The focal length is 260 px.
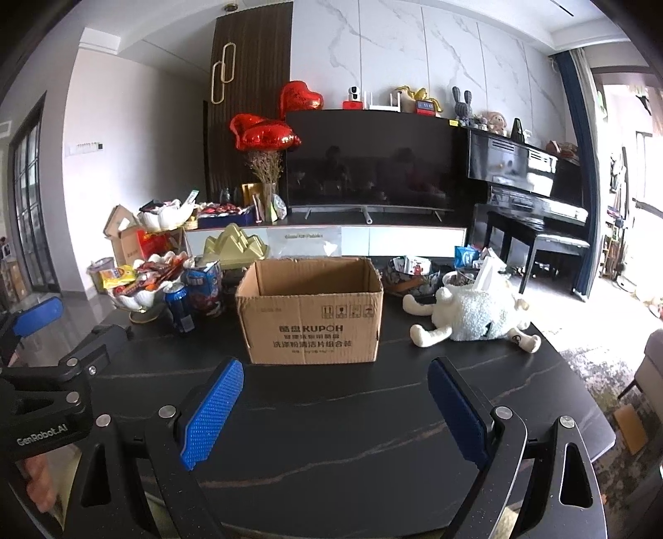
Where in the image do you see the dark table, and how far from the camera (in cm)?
(332, 419), 34.8 cm

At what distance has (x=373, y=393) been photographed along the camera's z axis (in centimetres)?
39.3

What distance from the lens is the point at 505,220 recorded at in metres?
1.654

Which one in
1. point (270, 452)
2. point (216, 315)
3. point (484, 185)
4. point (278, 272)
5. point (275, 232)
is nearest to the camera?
point (270, 452)

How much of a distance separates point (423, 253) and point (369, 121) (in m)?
0.984

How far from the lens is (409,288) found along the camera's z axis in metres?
0.641

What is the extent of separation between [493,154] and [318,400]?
1.929m

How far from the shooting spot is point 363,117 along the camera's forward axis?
1.470 m

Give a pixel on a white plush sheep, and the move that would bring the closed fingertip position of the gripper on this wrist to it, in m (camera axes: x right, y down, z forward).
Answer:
(473,313), offset (0.279, 0.021, 0.337)

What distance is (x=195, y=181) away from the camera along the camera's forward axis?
3.199 metres

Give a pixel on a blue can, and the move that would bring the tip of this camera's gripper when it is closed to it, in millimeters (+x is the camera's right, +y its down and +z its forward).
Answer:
[179,307], offset (-346, 12, 360)

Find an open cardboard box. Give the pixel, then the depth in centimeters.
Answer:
(313,309), 39.4 centimeters

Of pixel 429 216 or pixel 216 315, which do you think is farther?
pixel 429 216

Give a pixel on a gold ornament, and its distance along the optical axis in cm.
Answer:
(234, 247), 64.9 cm

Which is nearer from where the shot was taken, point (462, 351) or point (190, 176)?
point (462, 351)

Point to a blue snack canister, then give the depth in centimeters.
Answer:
(205, 286), 54.6 centimeters

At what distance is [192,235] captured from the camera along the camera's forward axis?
155.7 centimetres

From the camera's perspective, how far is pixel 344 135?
154.2 cm

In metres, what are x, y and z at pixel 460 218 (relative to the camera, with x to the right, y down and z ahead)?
(0.909, -0.487, 1.664)

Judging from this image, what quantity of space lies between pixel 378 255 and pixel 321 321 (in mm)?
1293

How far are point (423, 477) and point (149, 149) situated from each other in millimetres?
3422

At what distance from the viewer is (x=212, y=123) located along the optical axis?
154.0cm

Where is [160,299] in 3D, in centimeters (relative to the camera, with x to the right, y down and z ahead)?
(-42.2, 3.5, 51.1)
